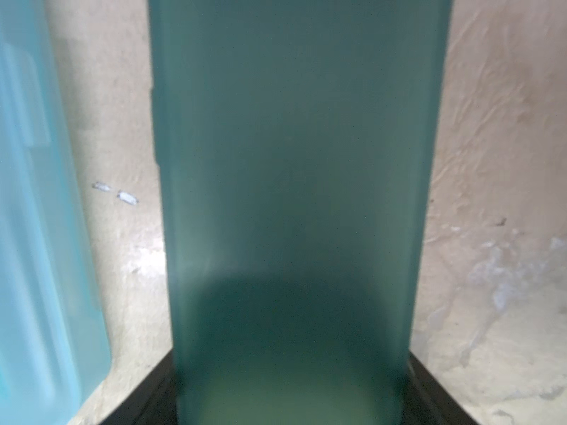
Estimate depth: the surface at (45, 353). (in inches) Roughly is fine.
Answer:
3 in
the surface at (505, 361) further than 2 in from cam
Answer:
yes
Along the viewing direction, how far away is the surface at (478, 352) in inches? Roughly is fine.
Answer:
4 in
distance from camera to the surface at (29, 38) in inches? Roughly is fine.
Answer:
3 in
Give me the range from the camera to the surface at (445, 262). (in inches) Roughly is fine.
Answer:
4 in
